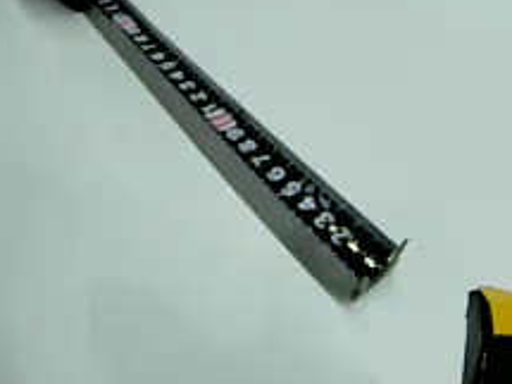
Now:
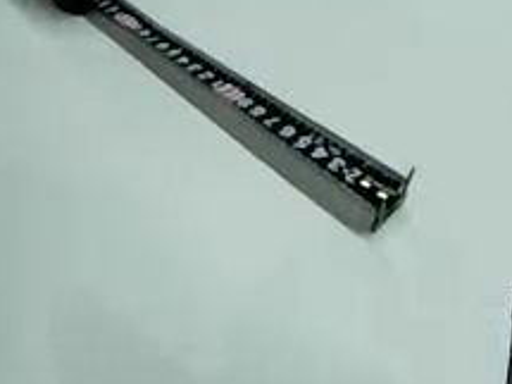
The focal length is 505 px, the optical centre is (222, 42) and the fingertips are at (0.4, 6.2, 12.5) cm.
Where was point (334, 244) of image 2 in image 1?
[315, 300]
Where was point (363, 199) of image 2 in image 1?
[346, 265]
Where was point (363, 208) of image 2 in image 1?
[345, 276]
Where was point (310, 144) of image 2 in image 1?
[299, 192]
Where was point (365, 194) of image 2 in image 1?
[350, 259]
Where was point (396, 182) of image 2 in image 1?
[387, 249]
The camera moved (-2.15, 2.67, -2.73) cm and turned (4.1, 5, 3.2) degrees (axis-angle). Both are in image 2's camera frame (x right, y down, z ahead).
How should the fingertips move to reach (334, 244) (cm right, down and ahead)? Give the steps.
In image 1: (315, 300)
Lens distortion: too large to triangulate
Depth ≈ 18.6 cm
Right of the camera ≈ 4.4 cm
Down from the camera ≈ 8.0 cm
Offset = (right, down, depth) - fingertips = (4.4, 8.0, 18.6) - (0.4, 6.2, 12.5) = (4.0, 1.8, 6.1) cm
Between the fingers? no
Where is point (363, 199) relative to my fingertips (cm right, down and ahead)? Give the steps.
In image 1: (346, 265)
Lens distortion: too large to triangulate
Depth ≈ 19.4 cm
Right of the camera ≈ 5.7 cm
Down from the camera ≈ 6.4 cm
Offset = (right, down, depth) - fingertips = (5.7, 6.4, 19.4) - (0.4, 6.2, 12.5) = (5.3, 0.2, 6.9) cm
Between the fingers? no
